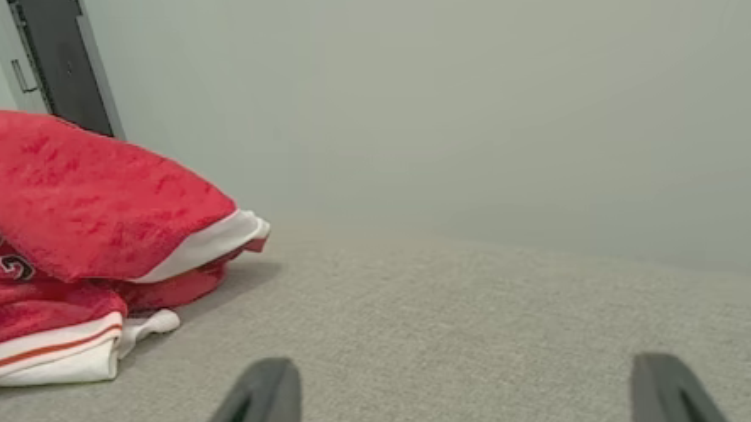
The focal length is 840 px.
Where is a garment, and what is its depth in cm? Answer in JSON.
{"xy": [21, 251], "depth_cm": 41.9}
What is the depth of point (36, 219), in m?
0.421
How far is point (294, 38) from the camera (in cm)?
91.8
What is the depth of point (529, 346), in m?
0.397
